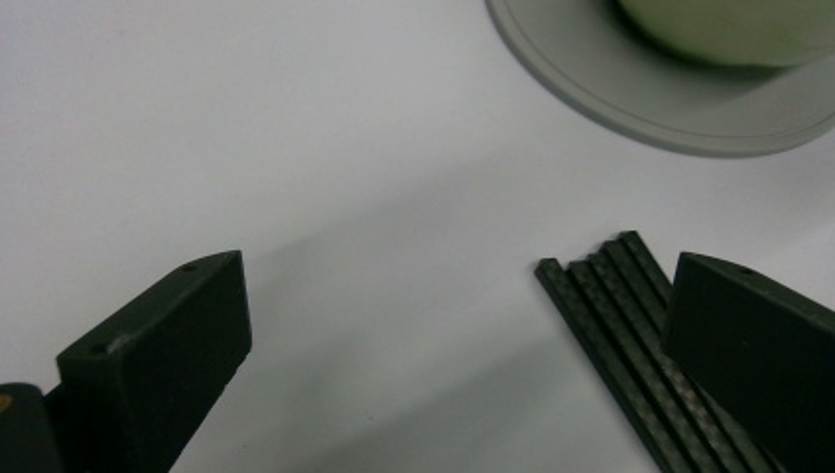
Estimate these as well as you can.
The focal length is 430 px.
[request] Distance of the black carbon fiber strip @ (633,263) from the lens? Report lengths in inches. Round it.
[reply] It's roughly 5 inches from the lens.
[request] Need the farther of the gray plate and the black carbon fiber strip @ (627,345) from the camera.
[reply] The gray plate is the farther one.
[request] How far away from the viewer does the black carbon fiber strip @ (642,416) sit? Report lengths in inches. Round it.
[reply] 4 inches.
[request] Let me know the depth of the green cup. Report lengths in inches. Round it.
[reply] The green cup sits about 5 inches away.
